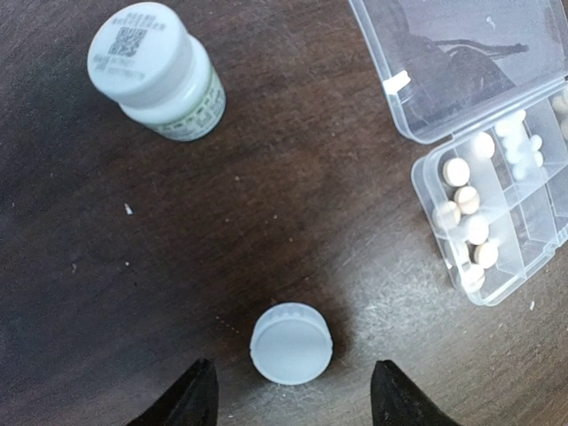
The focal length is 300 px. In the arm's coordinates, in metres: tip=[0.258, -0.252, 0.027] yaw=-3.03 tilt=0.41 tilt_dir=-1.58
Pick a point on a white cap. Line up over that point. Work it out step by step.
White cap: pixel (290, 342)
Where the gripper would land: (294, 368)
Error right in the picture ≈ -0.002 m
Error up in the picture ≈ 0.011 m
Picture right, in the arm's axes = (cos(yaw), sin(yaw)) = (cos(-3.03), sin(-3.03)) = (-0.994, -0.111)
Picture up, in the arm's axes = (-sin(yaw), cos(yaw)) = (0.111, -0.994)
Move = error right × picture right + error up × picture up = -0.002 × (-0.994, -0.111) + 0.011 × (0.111, -0.994) = (0.003, -0.011) m
New position = tip + move = (0.258, -0.252) + (0.003, -0.011) = (0.261, -0.263) m
Length of the move = √(0.003² + (-0.011)²) = 0.011 m
Lined up before moving (within 0.02 m)? 0.011 < 0.02, so yes
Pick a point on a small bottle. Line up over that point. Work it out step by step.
Small bottle: pixel (146, 64)
Where the gripper would land: (294, 368)
Error right in the picture ≈ -0.035 m
Error up in the picture ≈ 0.088 m
Picture right, in the arm's axes = (cos(yaw), sin(yaw)) = (cos(-3.03), sin(-3.03)) = (-0.994, -0.111)
Picture up, in the arm's axes = (-sin(yaw), cos(yaw)) = (0.111, -0.994)
Move = error right × picture right + error up × picture up = -0.035 × (-0.994, -0.111) + 0.088 × (0.111, -0.994) = (0.045, -0.084) m
New position = tip + move = (0.258, -0.252) + (0.045, -0.084) = (0.303, -0.336) m
Length of the move = √(0.045² + (-0.084)²) = 0.095 m
Lined up before moving (within 0.02 m)? 0.095 ≥ 0.02, so no
